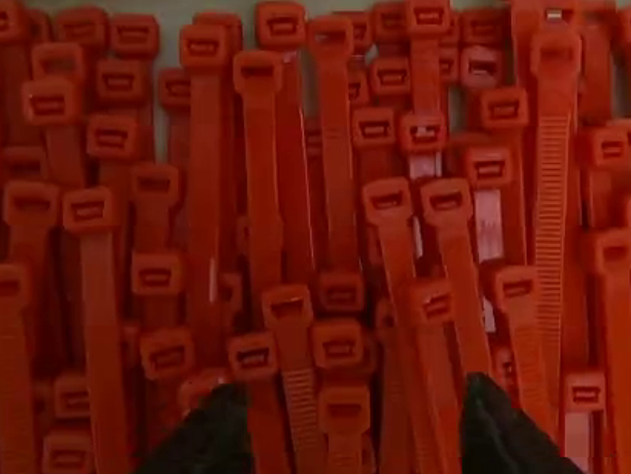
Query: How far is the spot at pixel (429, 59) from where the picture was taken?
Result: 0.117 m
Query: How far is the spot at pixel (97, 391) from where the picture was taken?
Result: 0.111 m
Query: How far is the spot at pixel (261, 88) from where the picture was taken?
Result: 0.114 m
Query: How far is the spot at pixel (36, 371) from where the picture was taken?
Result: 0.114 m
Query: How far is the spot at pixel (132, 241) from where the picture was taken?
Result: 0.117 m
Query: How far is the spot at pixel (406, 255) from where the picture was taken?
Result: 0.114 m
